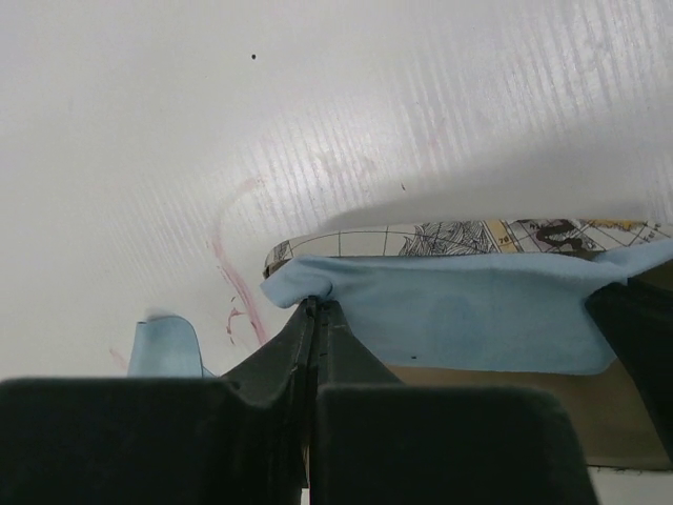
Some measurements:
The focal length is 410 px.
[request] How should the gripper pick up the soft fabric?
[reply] Pinch a raised fold and lift gently.
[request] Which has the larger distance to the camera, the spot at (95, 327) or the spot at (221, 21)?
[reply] spot at (95, 327)
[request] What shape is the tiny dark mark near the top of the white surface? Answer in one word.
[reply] Round
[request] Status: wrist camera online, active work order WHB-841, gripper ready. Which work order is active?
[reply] Work order WHB-841
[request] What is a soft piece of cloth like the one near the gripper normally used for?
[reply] A cloth like this is normally used for wiping or cleaning surfaces.
